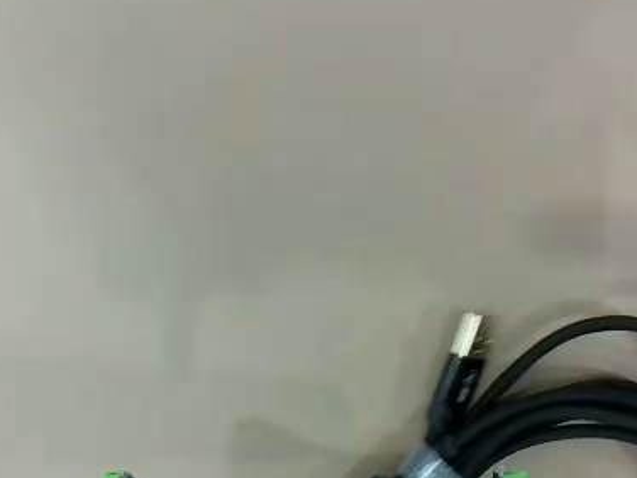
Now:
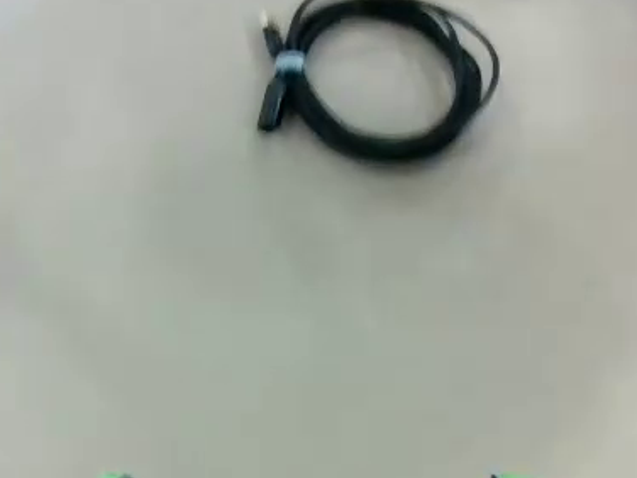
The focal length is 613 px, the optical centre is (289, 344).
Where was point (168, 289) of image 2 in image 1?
[34, 263]
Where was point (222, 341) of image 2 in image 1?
[144, 329]
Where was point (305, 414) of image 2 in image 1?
[320, 421]
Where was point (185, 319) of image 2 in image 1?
[74, 307]
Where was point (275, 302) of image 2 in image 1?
[215, 234]
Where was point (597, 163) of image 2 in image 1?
out of view
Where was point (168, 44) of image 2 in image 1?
out of view
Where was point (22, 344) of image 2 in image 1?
out of view
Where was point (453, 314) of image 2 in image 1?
[555, 175]
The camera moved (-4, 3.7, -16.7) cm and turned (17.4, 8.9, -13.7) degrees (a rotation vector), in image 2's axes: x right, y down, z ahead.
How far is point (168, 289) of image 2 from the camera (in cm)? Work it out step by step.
In image 1: (34, 263)
Lens distortion: too large to triangulate
Depth by eye ≈ 34.1 cm
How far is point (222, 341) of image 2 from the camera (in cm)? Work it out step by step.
In image 1: (144, 329)
Lens distortion: small
Without the rotation = (144, 329) rotated by (-17.4, -8.9, 13.7) degrees = (18, 473)
Shift in x = 18 - 222 = -204 px
Pixels from centre = 18 - 289 = -271 px
Depth = (focal length · move right - pixels from centre · move ahead) / shift = (613 · (-4) - (-271) · (-16.7)) / (-204) = (-2452 - 4525.7) / (-204) = -6977.7 / (-204) = 34.2 cm
